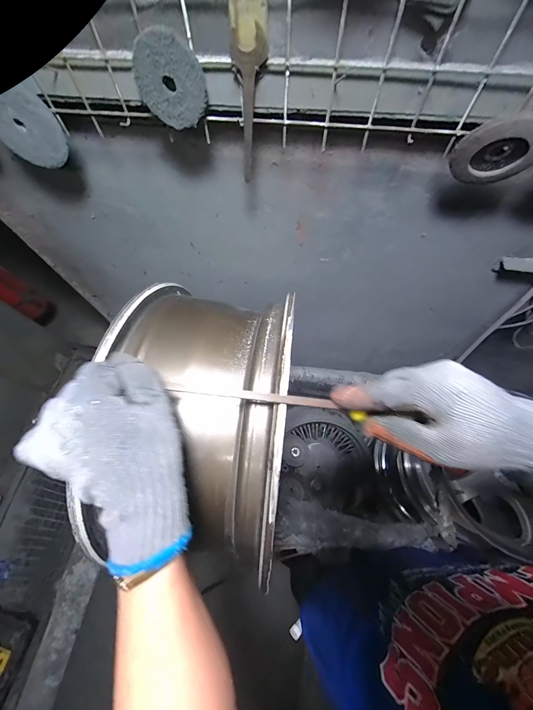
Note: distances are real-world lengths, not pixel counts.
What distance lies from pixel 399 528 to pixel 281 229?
2.115 feet

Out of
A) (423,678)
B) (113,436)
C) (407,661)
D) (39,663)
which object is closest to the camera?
(113,436)

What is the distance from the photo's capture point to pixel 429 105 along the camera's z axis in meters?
0.32

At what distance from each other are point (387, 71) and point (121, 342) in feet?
1.41

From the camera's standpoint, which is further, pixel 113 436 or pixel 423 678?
pixel 423 678

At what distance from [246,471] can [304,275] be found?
1.732ft

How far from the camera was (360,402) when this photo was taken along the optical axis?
0.23 meters

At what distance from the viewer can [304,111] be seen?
0.34m

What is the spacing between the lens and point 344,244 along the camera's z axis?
56.5cm

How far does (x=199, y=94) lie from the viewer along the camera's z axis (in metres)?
0.33

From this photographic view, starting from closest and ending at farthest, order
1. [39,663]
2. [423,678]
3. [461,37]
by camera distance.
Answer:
[423,678] → [461,37] → [39,663]

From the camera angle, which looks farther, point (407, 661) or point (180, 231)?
point (180, 231)

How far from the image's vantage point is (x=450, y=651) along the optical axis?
0.21m

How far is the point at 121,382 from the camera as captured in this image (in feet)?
0.72

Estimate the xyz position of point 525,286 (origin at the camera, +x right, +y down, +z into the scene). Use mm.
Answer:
(564, -149, 577)

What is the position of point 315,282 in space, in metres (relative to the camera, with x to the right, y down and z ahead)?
(0.126, -0.188, 0.686)

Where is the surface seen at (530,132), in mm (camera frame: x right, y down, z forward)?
(294, -249, 296)

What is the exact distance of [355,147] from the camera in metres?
0.40

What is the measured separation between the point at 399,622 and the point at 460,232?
1.969ft

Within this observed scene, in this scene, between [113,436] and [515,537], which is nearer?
[113,436]

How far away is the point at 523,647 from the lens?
185 millimetres

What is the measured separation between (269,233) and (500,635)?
62.6 centimetres

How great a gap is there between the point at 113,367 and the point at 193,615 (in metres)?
0.20
